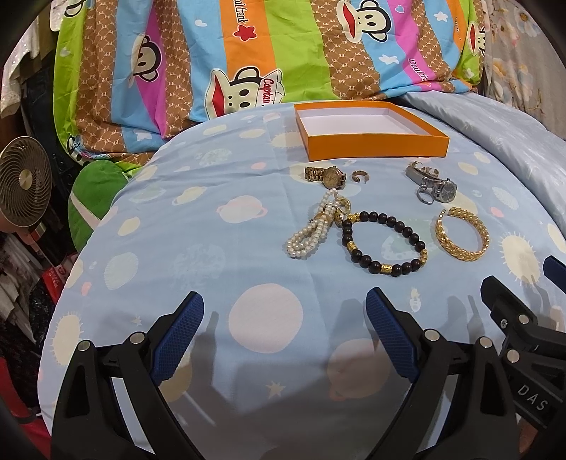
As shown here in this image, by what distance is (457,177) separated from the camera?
0.202 m

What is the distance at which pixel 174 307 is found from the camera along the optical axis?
0.453ft

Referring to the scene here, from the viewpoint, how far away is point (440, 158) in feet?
0.780

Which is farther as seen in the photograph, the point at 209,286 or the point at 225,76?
the point at 225,76

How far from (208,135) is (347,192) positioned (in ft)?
1.049

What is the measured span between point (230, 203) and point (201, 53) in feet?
1.733

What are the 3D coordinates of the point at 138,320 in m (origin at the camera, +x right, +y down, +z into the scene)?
(-0.112, 0.070, 0.131)

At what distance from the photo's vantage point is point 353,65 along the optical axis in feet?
1.550

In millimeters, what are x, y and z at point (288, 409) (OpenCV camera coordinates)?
(3, 94, 86)

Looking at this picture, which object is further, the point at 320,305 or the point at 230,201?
the point at 230,201

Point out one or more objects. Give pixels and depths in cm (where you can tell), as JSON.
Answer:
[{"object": "empty orange box", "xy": [375, 143], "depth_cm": 23.6}, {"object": "colourful striped monkey-print blanket", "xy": [247, 53], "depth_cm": 44.4}, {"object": "pearl strand", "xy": [315, 230]}, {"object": "gold bangle", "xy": [461, 235]}, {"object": "dark bead bracelet", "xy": [383, 244]}, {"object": "small ring", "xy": [359, 176]}]

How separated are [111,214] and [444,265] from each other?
39.5cm

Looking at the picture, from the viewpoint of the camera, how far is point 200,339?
119mm

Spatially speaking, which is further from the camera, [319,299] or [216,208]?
[216,208]

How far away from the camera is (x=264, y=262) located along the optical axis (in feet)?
0.519

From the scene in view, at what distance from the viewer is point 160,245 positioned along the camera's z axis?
7.37 inches

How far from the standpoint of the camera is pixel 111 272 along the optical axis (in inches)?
6.63

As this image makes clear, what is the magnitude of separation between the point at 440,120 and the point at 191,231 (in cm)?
56.6
